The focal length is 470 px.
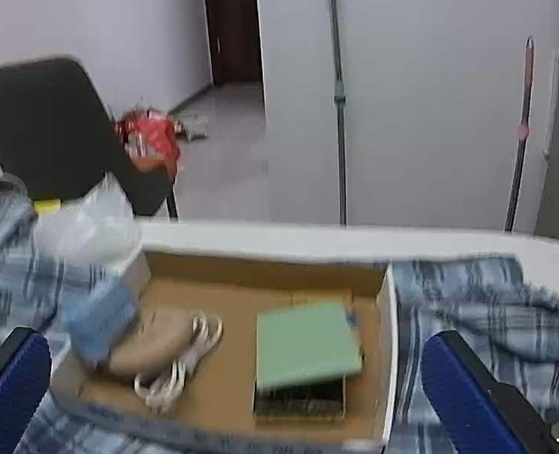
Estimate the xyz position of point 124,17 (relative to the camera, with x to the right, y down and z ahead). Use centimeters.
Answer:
(-99.4, -137.2, 269.6)

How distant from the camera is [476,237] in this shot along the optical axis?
52.7 centimetres

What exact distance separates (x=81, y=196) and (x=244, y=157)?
1737mm

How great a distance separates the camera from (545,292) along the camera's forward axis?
41.8 centimetres

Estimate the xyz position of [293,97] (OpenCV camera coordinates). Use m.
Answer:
(0.050, -0.410, 1.439)

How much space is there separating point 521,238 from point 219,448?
16.94 inches

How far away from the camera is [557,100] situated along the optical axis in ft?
3.97

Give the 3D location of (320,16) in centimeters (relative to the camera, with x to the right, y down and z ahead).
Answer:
(13.3, -62.8, 129.4)

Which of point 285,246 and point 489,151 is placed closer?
point 285,246

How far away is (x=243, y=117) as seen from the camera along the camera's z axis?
3.40 metres

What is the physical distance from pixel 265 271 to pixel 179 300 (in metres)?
0.09

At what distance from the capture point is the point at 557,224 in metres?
1.21

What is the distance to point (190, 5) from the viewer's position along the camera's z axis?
357.4 cm

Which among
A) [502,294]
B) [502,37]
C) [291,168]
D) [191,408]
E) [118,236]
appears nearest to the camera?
[191,408]

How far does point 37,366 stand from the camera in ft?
0.31

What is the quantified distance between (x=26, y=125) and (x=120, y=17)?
2.08 metres

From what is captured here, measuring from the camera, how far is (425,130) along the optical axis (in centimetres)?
138.6

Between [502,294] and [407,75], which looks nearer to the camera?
[502,294]

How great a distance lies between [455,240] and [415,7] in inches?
38.22

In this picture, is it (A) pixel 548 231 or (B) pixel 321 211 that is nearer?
(A) pixel 548 231

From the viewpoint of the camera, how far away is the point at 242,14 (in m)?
3.83

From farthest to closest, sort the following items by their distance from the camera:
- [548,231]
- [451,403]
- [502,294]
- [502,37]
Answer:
[548,231]
[502,37]
[502,294]
[451,403]

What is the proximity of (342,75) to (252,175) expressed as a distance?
4.039ft
